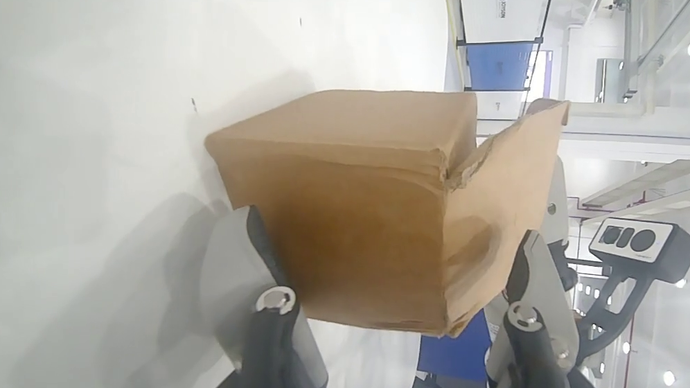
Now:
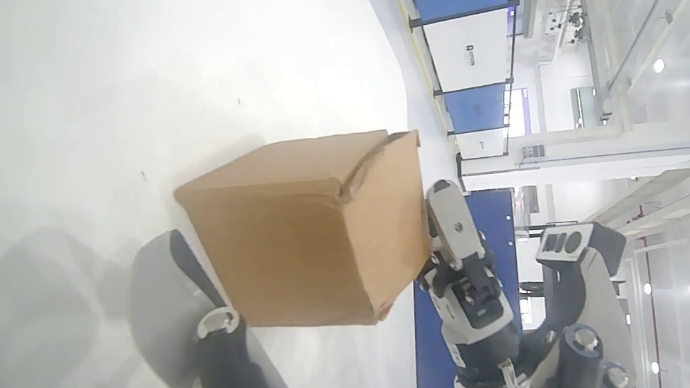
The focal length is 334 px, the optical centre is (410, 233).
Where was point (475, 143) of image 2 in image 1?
[491, 103]
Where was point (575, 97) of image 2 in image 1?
[600, 68]
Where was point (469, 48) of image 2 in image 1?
out of view
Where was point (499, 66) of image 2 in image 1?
[529, 23]
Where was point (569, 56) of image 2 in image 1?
[602, 22]
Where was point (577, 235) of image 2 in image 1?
[649, 233]
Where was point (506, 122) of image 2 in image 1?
[527, 86]
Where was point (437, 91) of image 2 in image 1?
[460, 40]
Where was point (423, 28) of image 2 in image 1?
out of view
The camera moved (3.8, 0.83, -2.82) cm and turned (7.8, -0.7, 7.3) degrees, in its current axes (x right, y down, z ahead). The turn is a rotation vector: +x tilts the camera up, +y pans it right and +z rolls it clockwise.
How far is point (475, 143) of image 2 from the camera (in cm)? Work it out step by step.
Same point in image 1: (491, 103)
Lens distortion: small
With the camera's turn undone = (491, 103) rotated by (-7.8, 0.7, -7.3) degrees = (478, 144)
Parallax in x = 478 - 475 = 3 px, too small to triangulate
Depth ≈ 585.8 cm
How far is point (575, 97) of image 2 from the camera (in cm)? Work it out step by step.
Same point in image 1: (600, 68)
Lens distortion: small
With the camera's turn undone = (600, 68) rotated by (-7.8, 0.7, -7.3) degrees = (575, 99)
Parallax in y = 99 - 97 = 2 px, too small to triangulate
Depth ≈ 604.3 cm
